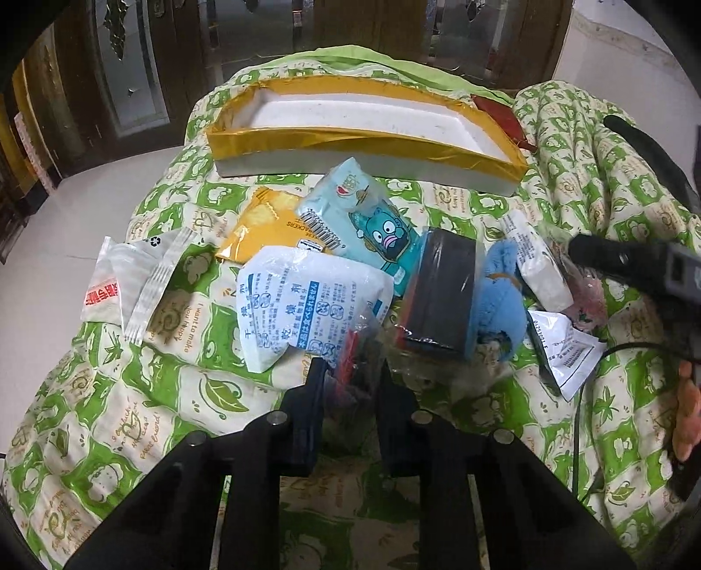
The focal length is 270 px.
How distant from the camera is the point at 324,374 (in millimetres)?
99

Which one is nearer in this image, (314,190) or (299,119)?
(314,190)

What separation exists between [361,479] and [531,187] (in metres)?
0.318

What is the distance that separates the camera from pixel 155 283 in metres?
0.118

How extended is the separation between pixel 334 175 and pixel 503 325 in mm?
126

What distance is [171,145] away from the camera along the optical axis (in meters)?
1.092

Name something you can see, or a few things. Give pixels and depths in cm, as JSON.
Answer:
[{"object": "translucent sachet", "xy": [127, 281], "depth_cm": 10.8}, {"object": "pale blue cartoon tissue pack", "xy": [364, 219], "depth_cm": 14.8}, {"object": "dark wrapped block", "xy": [443, 290], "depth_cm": 13.8}, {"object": "yellow cracker packet", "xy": [267, 228], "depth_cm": 14.7}, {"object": "white desiccant pouch", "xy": [302, 303], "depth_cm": 11.5}, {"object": "shallow white foam tray", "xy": [365, 118], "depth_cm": 27.7}]

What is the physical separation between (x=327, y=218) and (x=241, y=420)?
0.108 metres

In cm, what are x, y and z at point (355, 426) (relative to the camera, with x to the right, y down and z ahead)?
(0.3, 5.7, 10.8)

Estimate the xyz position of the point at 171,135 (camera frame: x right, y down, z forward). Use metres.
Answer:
(-0.964, -0.871, 1.036)

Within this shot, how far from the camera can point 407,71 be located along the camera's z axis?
0.361 metres

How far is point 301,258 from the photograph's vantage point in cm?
12.5

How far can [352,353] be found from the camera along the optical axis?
0.353 feet

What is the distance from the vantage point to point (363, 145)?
181mm

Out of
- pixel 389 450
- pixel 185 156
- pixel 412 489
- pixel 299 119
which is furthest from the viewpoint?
pixel 299 119

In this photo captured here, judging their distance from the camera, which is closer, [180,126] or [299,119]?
[299,119]

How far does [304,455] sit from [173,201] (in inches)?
8.72

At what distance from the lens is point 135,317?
0.350 ft
